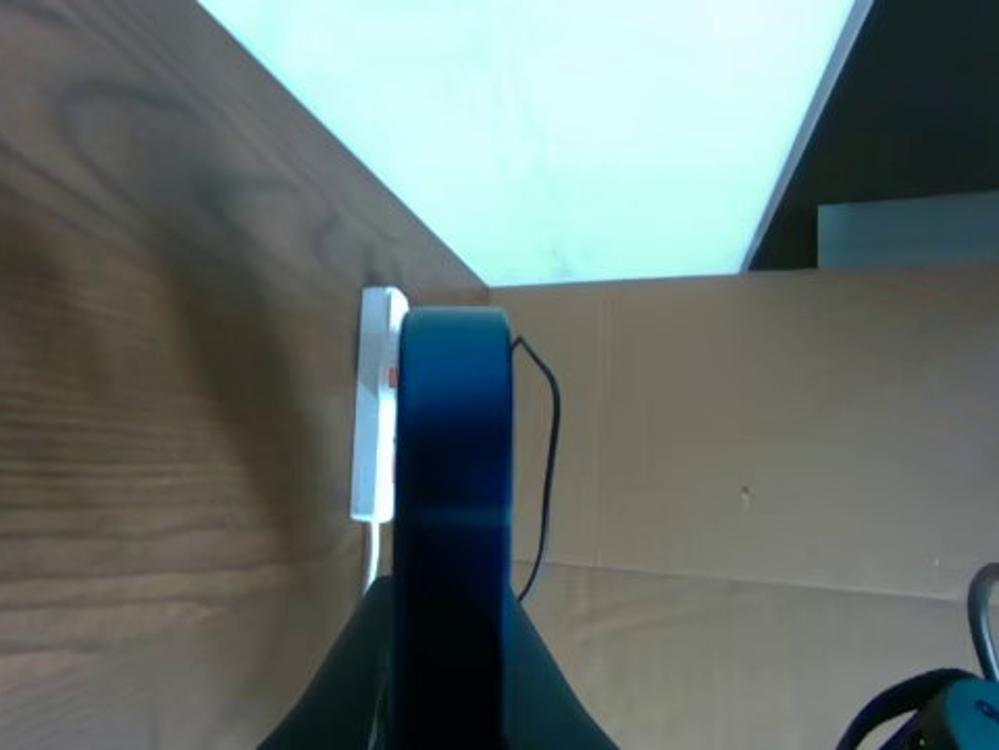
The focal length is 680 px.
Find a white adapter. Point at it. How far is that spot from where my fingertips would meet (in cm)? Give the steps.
Where the fingertips would meet: pixel (420, 615), depth ≈ 9.5 cm
White adapter: pixel (383, 298), depth ≈ 59.7 cm
Ahead = object depth − fingertip depth = 59.7 − 9.5 = 50.2 cm
Right of the fingertips ≈ -3.7 cm
Down from the fingertips ≈ -10.1 cm
Distance = √(ahead² + right² + down²) = √(50.2² + (-3.7)² + (-10.1)²) = 51.3 cm
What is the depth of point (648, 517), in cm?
90.5
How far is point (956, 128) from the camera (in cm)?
65.9
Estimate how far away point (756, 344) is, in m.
0.881
